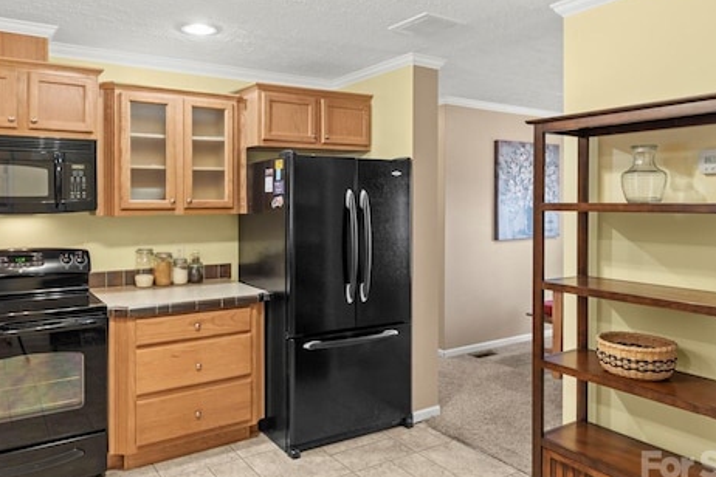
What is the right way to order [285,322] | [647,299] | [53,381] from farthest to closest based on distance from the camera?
[285,322] → [53,381] → [647,299]

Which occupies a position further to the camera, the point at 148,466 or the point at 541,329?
the point at 148,466

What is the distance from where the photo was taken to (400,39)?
348 cm

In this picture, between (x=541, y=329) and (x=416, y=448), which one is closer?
(x=541, y=329)

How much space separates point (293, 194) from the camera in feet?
11.1

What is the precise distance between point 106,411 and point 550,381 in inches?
141

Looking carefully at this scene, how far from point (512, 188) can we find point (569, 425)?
358 centimetres

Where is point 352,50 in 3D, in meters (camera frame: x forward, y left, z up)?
(3.71, 0.04, 1.23)

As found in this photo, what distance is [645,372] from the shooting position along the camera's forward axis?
236cm

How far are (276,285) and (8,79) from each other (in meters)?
1.90

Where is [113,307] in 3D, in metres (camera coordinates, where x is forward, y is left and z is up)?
(3.08, 1.34, -0.38)

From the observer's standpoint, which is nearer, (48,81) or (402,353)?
(48,81)

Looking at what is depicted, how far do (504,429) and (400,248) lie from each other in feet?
4.48

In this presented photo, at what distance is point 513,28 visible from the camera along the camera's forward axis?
3.30 m

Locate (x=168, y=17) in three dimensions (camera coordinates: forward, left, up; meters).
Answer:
(2.97, 1.02, 1.19)

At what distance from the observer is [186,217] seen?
3.98 m

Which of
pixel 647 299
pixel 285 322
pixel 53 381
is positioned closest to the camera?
pixel 647 299

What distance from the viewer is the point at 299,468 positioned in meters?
3.30

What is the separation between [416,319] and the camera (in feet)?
13.4

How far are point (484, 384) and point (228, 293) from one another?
7.77 feet

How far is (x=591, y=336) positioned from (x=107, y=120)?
115 inches

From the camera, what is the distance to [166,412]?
326cm

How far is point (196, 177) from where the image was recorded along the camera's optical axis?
3.67 metres
